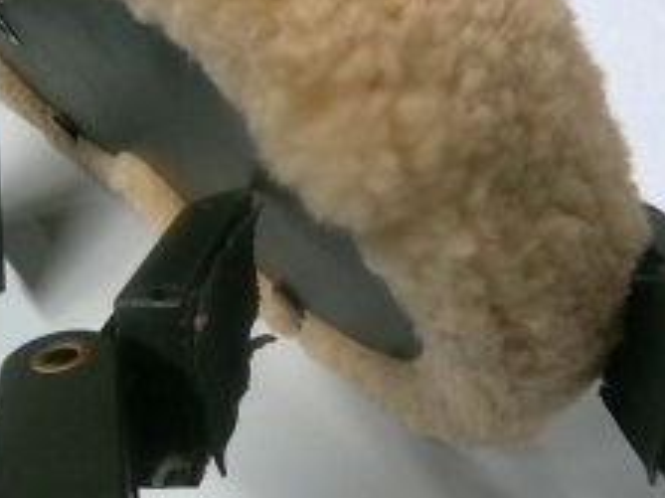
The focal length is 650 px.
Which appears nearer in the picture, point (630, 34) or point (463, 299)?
point (463, 299)

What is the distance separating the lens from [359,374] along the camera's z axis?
14.4cm

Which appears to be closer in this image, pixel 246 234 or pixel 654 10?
pixel 246 234

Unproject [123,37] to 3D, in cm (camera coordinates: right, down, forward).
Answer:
(-2.9, -2.9, 8.8)

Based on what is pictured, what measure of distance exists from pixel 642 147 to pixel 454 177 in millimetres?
136

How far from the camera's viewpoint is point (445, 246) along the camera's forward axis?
6.6 cm

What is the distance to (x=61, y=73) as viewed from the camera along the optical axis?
0.159m

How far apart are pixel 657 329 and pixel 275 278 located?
0.094 m

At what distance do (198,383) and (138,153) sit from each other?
0.114 m

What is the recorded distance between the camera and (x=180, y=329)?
71mm

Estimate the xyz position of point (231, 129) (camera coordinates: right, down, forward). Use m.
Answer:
(-0.014, -0.016, 0.087)

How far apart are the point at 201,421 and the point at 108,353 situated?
1.4cm

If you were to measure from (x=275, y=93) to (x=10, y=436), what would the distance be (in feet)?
0.126

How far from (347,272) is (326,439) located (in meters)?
0.066

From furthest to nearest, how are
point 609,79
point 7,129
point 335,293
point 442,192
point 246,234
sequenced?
1. point 7,129
2. point 609,79
3. point 335,293
4. point 246,234
5. point 442,192

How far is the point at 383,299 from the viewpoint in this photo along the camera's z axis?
92mm

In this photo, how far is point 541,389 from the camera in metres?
0.082

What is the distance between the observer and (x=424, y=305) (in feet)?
0.240

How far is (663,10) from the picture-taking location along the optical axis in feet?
0.660

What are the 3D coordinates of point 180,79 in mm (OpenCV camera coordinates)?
(-20, -22, 85)

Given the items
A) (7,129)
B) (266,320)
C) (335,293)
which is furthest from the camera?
(7,129)

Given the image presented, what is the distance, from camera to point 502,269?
2.71 inches

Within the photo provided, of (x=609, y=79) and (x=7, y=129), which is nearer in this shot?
(x=609, y=79)
